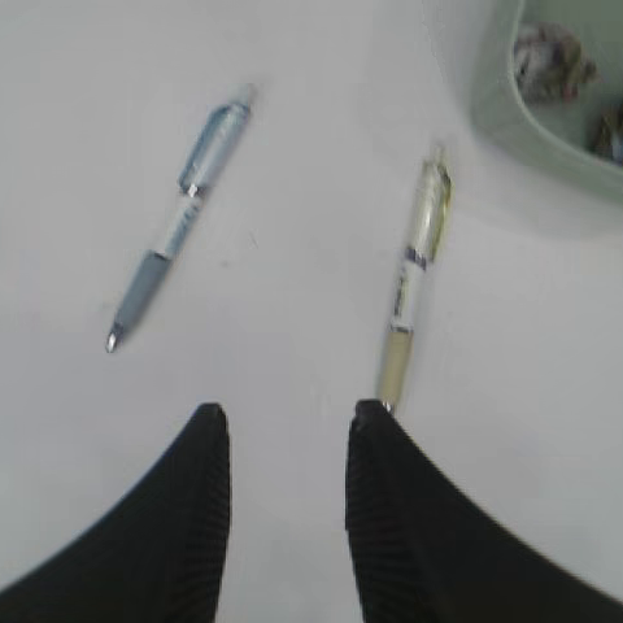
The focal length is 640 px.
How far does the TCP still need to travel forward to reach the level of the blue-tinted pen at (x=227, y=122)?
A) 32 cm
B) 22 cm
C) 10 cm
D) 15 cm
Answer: B
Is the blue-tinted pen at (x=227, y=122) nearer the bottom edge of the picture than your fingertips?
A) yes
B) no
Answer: B
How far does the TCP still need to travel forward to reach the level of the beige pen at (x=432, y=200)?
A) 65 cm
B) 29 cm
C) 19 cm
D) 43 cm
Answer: C
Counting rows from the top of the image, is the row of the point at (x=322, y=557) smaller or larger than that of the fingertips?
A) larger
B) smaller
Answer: A
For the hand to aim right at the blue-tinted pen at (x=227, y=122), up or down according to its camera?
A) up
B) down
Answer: A
